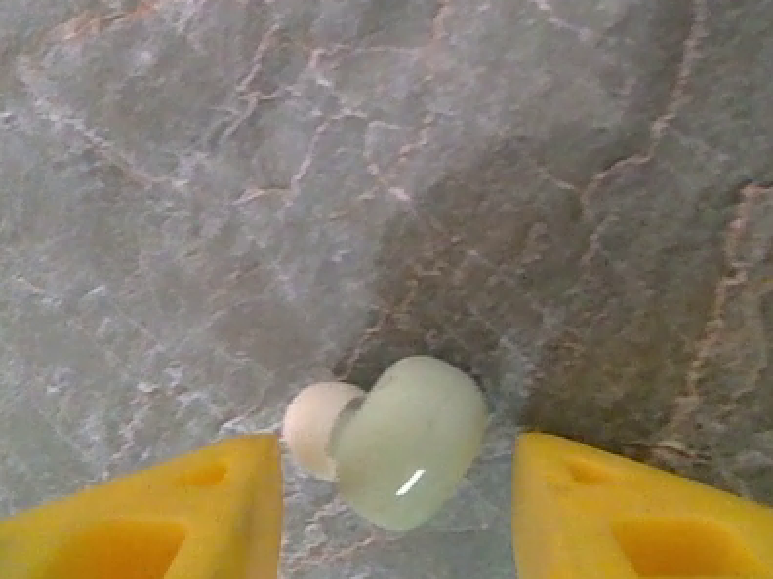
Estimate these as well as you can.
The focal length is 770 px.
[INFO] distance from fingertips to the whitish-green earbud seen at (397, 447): 0.8 centimeters
